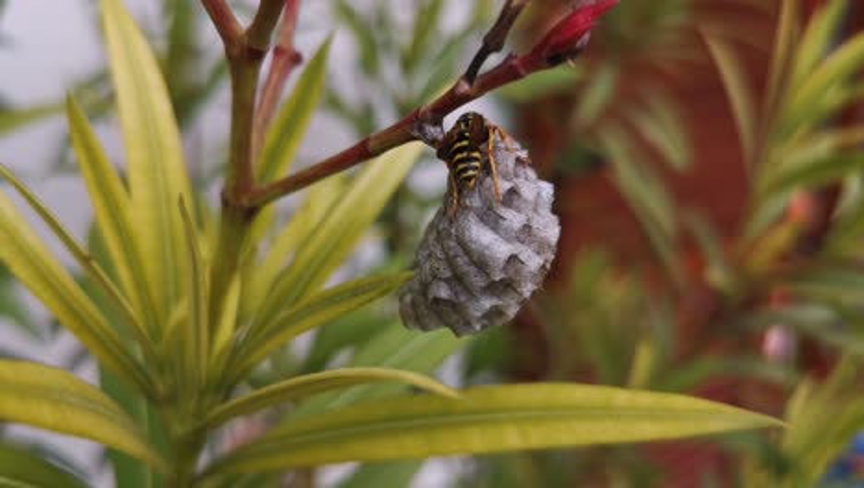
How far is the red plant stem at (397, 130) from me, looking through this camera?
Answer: About 8.2 inches.
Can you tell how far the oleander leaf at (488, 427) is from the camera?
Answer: About 8.7 inches.
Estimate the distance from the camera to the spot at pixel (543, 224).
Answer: About 9.0 inches.
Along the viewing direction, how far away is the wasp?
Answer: About 9.0 inches.
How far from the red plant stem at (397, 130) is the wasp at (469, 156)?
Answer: About 0.9 inches.
